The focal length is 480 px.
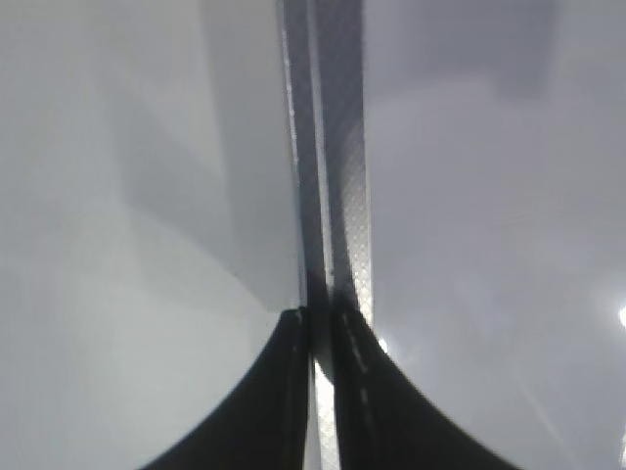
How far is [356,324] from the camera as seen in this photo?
10.6 cm

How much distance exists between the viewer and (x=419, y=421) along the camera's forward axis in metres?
0.073

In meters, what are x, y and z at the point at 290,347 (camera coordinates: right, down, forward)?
(-0.004, 0.026, 0.096)

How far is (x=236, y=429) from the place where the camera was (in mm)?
70

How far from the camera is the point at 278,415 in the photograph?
0.244 ft

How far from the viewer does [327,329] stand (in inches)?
4.81

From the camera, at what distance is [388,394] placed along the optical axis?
81 mm

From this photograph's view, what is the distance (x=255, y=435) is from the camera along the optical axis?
2.70 inches

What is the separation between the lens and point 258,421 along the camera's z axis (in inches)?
2.85

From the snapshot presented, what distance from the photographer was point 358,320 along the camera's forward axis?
0.356 ft

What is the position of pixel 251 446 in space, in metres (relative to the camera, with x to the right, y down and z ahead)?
(-0.008, 0.031, 0.065)

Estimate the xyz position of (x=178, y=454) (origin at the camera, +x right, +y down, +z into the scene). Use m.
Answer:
(-0.018, 0.031, 0.064)
